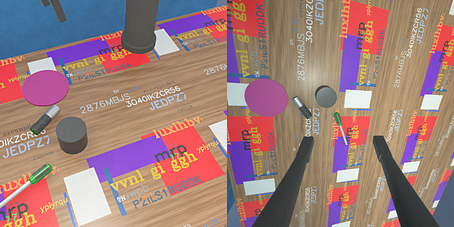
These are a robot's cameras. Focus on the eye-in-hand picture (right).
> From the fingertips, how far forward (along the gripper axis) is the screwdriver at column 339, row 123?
24.8 cm forward.
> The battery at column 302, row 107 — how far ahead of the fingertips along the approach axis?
Something like 22.7 cm.
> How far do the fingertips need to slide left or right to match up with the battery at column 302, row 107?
11.2 cm left, roughly.
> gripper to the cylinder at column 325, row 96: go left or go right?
Left, as far as I can tell.
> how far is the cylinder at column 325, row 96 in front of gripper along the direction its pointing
About 22.3 cm.
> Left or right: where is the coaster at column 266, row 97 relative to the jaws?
Left, that's it.
